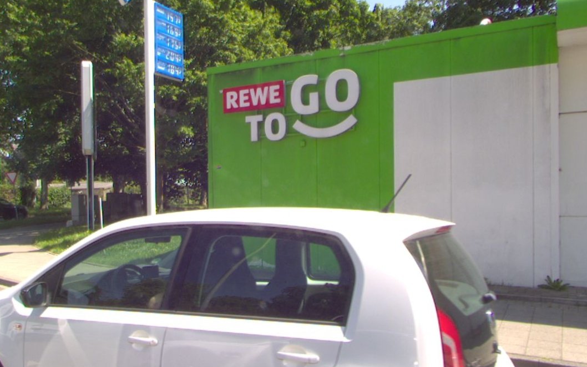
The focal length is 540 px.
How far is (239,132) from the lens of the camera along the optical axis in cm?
1038

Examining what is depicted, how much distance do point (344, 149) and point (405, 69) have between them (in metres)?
1.55

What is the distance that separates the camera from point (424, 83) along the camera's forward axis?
9.00m

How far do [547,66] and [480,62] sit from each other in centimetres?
87

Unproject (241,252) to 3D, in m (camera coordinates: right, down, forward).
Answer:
(-0.28, 0.36, 2.87)

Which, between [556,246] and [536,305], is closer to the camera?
[536,305]

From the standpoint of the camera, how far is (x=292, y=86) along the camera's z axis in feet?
32.6

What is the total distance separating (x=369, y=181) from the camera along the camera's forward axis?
368 inches

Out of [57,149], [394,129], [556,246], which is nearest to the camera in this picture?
[556,246]

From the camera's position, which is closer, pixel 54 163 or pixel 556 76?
pixel 556 76

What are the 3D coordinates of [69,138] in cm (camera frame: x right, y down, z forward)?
(-943, -183, 2195)

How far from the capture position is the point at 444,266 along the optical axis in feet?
8.67

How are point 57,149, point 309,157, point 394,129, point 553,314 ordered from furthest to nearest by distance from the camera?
point 57,149 > point 309,157 > point 394,129 > point 553,314

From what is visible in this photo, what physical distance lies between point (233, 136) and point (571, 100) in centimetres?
547

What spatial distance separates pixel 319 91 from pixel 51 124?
1563 cm

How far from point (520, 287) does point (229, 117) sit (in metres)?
5.61

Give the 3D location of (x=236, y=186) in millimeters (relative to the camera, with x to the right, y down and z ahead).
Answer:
(-1106, 61, 10381)

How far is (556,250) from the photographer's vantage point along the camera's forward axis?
8224 millimetres

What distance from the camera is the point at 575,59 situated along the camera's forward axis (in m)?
8.37

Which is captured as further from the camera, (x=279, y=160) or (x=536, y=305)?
(x=279, y=160)

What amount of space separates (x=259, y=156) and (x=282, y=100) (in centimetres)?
110

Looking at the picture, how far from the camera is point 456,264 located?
2.79 m

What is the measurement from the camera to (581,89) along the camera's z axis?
27.4 feet
